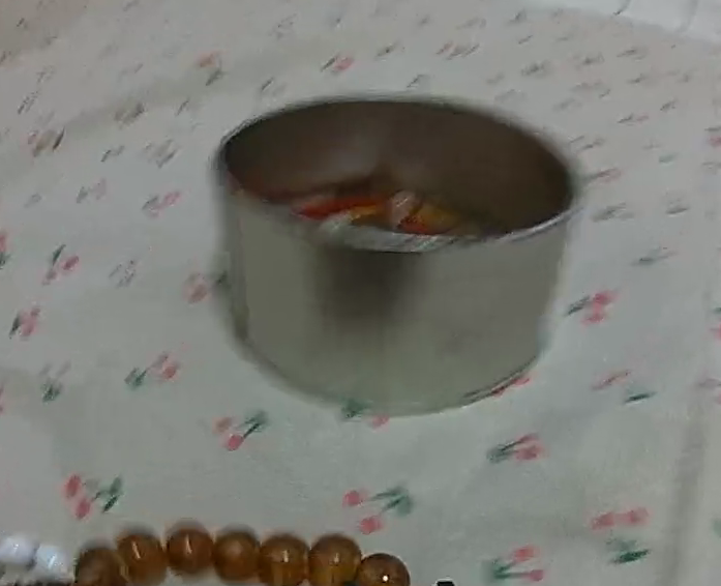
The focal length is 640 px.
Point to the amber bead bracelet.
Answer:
[240,558]

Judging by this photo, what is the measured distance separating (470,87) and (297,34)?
11.5 centimetres

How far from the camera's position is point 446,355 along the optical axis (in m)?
0.15

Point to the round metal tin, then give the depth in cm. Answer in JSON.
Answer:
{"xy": [395, 273], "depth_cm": 13.6}

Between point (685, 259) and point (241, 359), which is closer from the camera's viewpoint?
point (241, 359)

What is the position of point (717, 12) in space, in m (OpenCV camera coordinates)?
(0.300, -0.269, 0.464)

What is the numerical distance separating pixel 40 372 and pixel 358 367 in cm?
9.7

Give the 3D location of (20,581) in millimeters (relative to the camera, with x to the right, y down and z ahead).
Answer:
(-81, 62, 122)

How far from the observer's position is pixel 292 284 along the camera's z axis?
0.484 feet

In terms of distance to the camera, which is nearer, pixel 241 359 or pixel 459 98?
pixel 241 359

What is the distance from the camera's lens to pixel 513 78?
32.1cm

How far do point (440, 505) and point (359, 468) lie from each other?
0.069 ft

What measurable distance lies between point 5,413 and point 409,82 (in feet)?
0.80

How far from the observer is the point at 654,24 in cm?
42.3

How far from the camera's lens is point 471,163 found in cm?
20.6

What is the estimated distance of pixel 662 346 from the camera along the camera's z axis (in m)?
0.17

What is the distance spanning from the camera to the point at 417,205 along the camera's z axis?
214mm

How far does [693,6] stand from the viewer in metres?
0.47

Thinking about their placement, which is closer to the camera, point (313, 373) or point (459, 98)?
point (313, 373)
